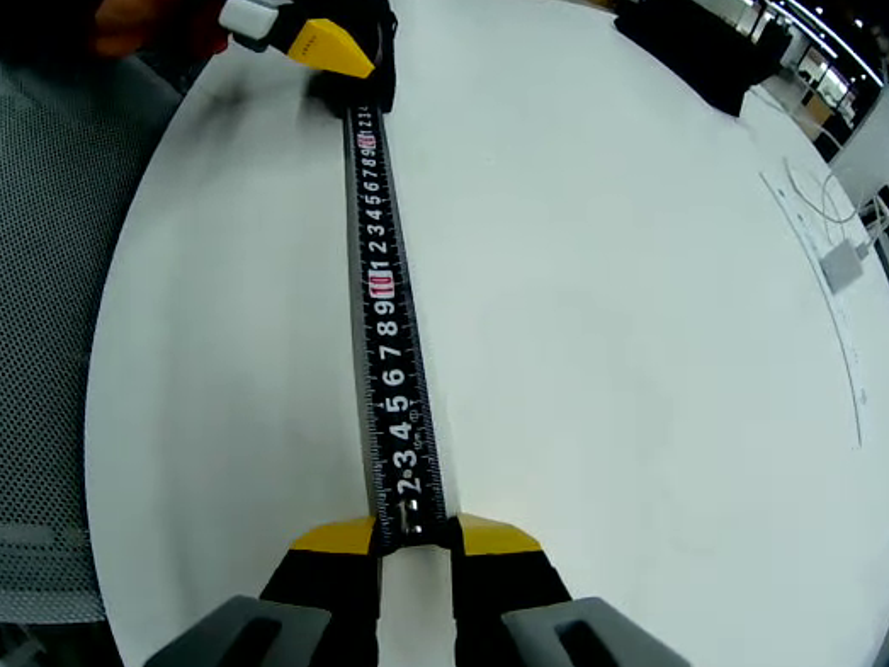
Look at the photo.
<question>For a two-finger grasp, how wide is the black tape measure, in cm? Answer in JSON.</question>
<answer>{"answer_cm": 2.3}</answer>
<question>Find the depth of the black tape measure. Report lengths in cm. Answer in JSON.</question>
<answer>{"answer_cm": 12.1}</answer>
